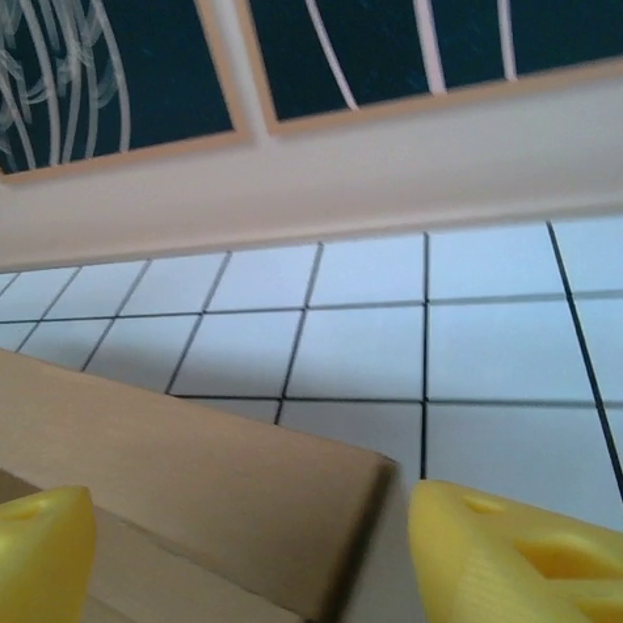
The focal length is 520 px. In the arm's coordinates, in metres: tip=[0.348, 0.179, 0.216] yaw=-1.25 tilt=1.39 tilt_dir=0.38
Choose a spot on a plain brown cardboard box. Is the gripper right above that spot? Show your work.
Plain brown cardboard box: pixel (235, 521)
Going straight down, the gripper lands at: (306, 615)
Error right in the image ≈ -0.016 m
Error up in the image ≈ 0.024 m
Image right, in the arm's axes = (cos(yaw), sin(yaw)) = (cos(-1.25), sin(-1.25)) = (0.315, -0.949)
Image up, in the arm's axes = (-sin(yaw), cos(yaw)) = (0.949, 0.315)
Move = error right * image right + error up * image up = -0.016 * (0.315, -0.949) + 0.024 * (0.949, 0.315) = (0.018, 0.023) m
Target = tip + move = (0.348, 0.179) + (0.018, 0.023) = (0.366, 0.202) m
Length of the move = sqrt(0.018^2 + 0.023^2) = 0.029 m
Lined up (within 0.02 m)? 0.029 >= 0.02, so no
